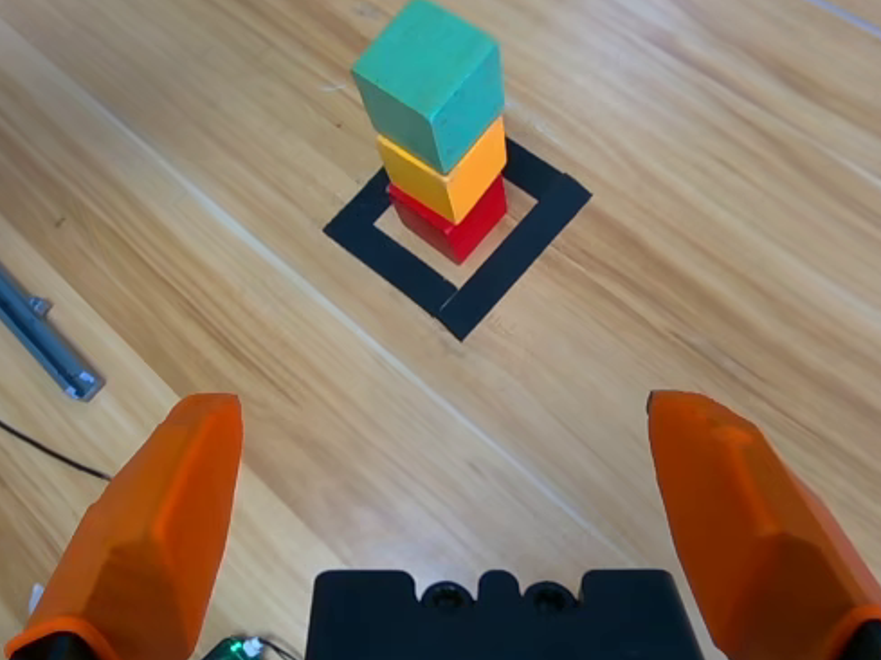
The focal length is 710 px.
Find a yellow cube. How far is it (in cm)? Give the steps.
Position in the image: (451, 195)
Edges: (393, 183), (503, 165)
Apparent size = √((503 − 393)² + (183 − 165)²) = 111 px
True size ≈ 5.1 cm
Depth = focal length × true size ÷ apparent size = 710 × 5.1 ÷ 111 = 32.6 cm
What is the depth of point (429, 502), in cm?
34.1
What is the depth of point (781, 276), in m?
0.335
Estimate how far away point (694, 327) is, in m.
0.337
